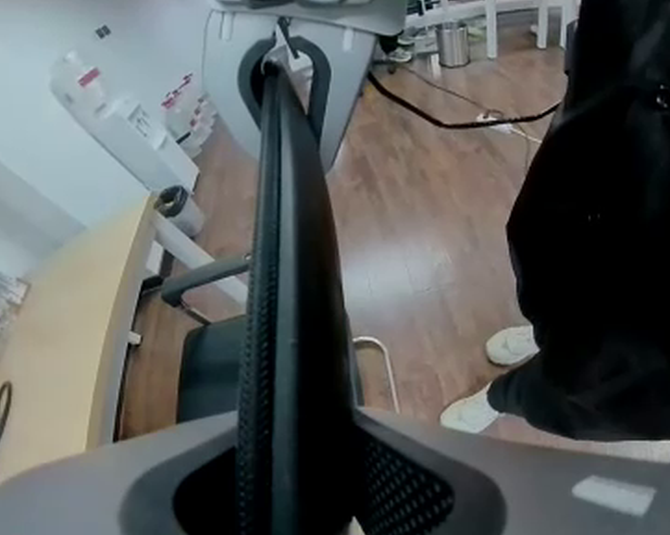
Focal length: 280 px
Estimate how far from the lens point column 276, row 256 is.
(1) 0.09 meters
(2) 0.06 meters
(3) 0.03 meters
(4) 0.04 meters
1
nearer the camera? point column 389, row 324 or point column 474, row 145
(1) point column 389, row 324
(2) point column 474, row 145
1
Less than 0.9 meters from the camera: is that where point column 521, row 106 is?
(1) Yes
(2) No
2
